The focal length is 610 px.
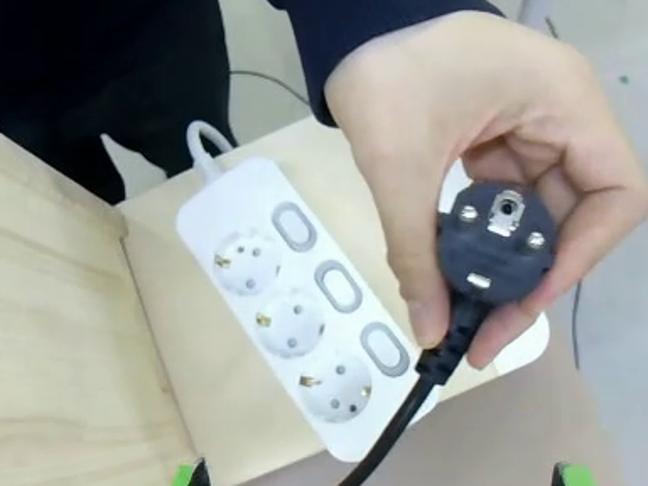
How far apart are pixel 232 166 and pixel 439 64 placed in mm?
234

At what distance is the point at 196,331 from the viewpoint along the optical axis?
0.371 metres

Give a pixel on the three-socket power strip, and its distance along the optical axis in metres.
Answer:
(304, 311), 0.325 metres

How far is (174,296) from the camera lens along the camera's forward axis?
0.378m

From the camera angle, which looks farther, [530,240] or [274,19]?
[274,19]

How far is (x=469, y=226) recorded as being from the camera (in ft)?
0.564

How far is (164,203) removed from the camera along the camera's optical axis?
1.291 ft

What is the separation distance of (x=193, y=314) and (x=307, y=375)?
0.096 meters

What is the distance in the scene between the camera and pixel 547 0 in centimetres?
82.2

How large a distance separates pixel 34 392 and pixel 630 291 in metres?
1.343

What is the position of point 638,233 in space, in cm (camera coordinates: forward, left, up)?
(131.1, -73.9, 3.6)

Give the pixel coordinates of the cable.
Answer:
[372,458]

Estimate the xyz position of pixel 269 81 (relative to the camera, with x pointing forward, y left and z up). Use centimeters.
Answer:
(149.9, 13.9, 40.6)

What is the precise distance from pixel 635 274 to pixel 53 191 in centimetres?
131.5

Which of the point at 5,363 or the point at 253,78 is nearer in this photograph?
the point at 5,363

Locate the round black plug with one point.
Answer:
[496,248]

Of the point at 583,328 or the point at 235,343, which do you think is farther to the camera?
the point at 583,328

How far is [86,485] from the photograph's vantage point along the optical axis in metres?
0.219

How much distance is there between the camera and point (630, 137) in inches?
54.11

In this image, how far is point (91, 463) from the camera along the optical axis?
23.1 cm
